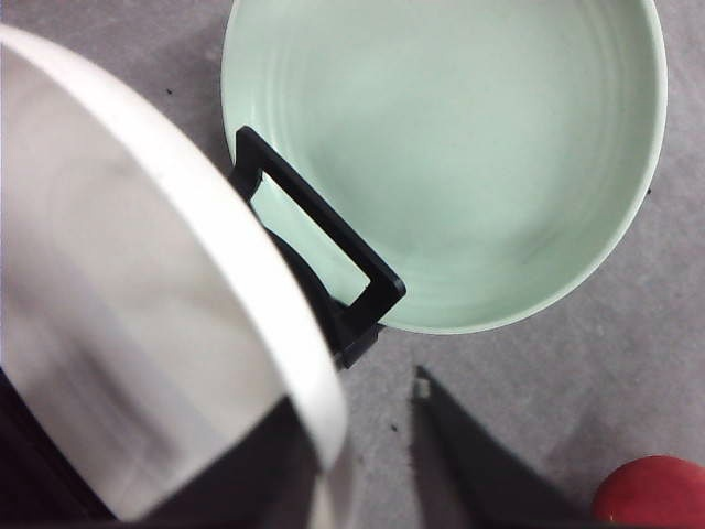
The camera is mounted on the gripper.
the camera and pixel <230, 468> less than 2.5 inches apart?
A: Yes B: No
B
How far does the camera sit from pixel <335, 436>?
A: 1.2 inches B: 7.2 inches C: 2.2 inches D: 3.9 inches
D
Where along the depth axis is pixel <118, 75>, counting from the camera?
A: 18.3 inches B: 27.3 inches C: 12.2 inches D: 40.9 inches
C
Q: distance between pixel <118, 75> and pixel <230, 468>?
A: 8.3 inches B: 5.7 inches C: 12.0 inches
C
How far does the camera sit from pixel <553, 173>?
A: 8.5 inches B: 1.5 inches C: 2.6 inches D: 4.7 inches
A
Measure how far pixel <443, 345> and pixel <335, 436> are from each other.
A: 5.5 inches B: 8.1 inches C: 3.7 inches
B
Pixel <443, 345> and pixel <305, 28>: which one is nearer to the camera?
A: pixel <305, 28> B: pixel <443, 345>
A
